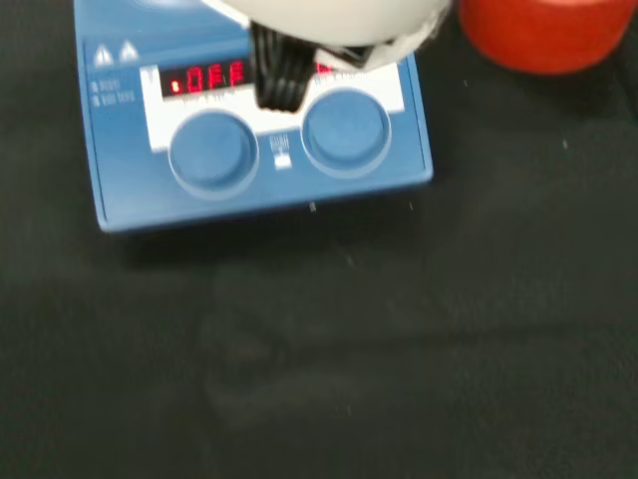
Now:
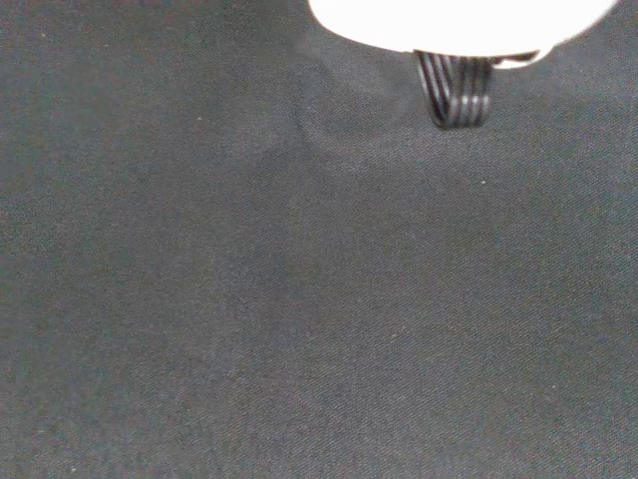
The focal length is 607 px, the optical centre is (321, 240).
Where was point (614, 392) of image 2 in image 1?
out of view
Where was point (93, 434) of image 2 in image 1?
out of view
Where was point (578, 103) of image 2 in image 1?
[402, 330]
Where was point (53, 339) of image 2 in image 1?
out of view
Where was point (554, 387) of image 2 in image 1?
out of view
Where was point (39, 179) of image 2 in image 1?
out of view
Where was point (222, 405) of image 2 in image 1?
out of view
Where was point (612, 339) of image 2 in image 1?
out of view
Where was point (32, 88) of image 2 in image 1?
out of view
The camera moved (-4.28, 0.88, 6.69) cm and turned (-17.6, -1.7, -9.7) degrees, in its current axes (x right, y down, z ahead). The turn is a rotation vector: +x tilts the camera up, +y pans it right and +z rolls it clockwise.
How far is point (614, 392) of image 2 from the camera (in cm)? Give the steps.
In image 1: out of view, so can't triangulate
Depth ≈ 19.5 cm
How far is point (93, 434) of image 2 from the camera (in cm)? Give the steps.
In image 1: out of view, so can't triangulate
Depth ≈ 19.8 cm
